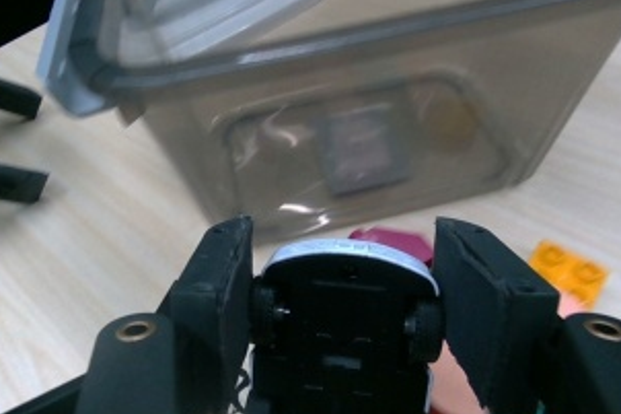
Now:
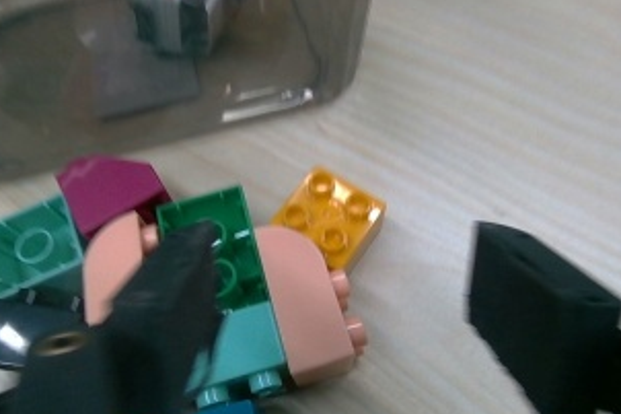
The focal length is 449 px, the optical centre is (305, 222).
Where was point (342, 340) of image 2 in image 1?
out of view
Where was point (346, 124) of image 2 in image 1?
[537, 206]
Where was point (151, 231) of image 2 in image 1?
hidden
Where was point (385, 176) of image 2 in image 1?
[583, 249]
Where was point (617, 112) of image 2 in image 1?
out of view
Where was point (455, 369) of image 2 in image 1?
out of view
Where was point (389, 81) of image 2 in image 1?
[565, 171]
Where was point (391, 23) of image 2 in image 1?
hidden
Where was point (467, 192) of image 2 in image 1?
out of view
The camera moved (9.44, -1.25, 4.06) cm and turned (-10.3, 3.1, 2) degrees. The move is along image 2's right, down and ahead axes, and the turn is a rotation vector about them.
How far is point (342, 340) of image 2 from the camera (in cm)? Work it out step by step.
Match in image 1: out of view, so can't triangulate
Depth ≈ 12.9 cm
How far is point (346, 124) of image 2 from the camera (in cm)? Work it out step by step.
Match in image 1: (537, 206)
Lens distortion: small
Without the rotation = (537, 206) rotated by (10.3, -3.1, -2) degrees = (510, 118)
Parallax in x = 510 - 346 = 164 px
Pixels from centre = 510 - 305 = 205 px
Depth = (focal length × move right - pixels from centre × move ahead) / parallax = (449 × 9.44 - 205 × 4.06) / 164 = (4238.56 - 832.3) / 164 = 3406.26 / 164 = 20.8 cm
